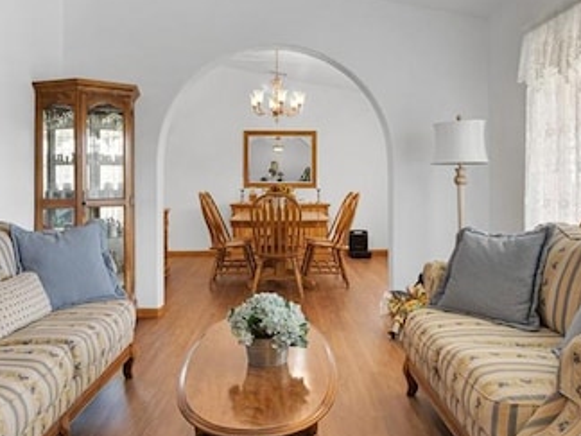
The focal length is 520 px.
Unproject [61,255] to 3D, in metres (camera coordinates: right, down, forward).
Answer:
(-1.25, 0.20, 2.83)

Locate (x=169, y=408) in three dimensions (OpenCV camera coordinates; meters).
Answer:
(-0.61, 0.95, 2.64)

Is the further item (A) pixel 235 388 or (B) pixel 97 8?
(B) pixel 97 8

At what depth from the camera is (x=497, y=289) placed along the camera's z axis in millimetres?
2482

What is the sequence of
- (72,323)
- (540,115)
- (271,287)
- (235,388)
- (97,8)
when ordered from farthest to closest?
(271,287) > (97,8) > (540,115) > (72,323) > (235,388)

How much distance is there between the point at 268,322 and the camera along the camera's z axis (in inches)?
78.3

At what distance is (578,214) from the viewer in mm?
3164

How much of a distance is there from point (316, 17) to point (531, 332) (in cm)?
317

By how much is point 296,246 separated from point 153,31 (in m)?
2.37

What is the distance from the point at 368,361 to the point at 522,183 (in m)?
1.82

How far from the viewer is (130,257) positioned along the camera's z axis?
418cm

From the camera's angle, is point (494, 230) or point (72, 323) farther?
point (494, 230)

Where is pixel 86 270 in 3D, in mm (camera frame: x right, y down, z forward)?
(-1133, 286, 2888)

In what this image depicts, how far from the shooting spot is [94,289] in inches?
114

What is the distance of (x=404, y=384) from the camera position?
2940mm

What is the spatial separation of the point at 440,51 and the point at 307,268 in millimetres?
2585

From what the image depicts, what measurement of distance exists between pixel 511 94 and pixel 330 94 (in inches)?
168

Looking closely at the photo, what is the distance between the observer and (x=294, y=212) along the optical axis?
4.99 m

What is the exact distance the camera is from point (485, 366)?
6.00 ft

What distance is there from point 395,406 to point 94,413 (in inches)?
59.0

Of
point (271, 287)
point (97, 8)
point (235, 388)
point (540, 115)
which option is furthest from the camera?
point (271, 287)

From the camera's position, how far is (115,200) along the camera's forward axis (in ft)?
13.4

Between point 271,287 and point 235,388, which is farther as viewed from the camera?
point 271,287
